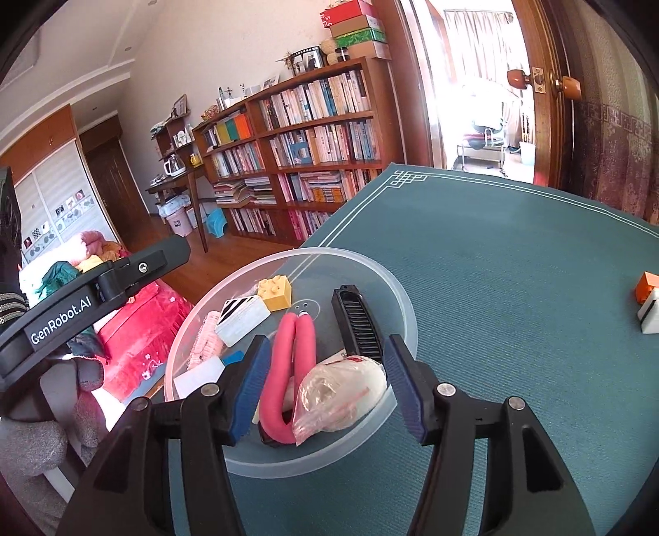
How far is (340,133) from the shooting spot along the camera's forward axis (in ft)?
3.761

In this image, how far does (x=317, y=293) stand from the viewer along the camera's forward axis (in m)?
0.265

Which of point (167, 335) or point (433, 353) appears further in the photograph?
point (167, 335)

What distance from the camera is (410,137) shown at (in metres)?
1.100

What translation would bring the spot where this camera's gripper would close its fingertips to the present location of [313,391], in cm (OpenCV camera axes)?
(-0.8, 3.2, 0.9)

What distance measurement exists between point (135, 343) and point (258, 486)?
1.182m

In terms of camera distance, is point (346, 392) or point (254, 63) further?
point (254, 63)

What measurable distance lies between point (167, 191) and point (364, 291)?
11.043 ft

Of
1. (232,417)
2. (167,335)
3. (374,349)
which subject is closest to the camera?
(232,417)

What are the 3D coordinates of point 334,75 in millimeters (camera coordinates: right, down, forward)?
(44, -965, 940)

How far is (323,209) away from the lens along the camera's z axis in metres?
1.494

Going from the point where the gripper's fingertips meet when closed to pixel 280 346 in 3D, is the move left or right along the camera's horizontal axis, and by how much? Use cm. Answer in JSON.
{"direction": "left", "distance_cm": 3.5}

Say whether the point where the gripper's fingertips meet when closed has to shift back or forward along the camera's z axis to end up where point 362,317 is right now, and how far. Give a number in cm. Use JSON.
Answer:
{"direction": "forward", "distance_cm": 7.3}

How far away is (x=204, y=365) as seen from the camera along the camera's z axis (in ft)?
0.617

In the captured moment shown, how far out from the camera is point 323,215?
61.43 inches

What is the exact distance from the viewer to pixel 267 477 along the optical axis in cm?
11.0

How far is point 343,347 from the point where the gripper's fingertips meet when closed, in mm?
83

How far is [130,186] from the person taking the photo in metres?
3.681

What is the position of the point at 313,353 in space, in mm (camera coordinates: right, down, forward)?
(-8, 57, 178)

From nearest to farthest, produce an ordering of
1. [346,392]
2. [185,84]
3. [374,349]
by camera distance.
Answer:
[346,392]
[374,349]
[185,84]

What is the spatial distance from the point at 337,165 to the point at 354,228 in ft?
3.384

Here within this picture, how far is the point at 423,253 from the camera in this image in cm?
27.4

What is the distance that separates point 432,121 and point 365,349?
1329 millimetres

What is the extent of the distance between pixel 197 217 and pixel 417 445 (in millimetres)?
2302

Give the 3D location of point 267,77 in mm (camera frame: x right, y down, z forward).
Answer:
(-374, -1284, 1238)

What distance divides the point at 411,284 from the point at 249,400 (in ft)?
0.660

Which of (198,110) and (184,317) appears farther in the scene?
(198,110)
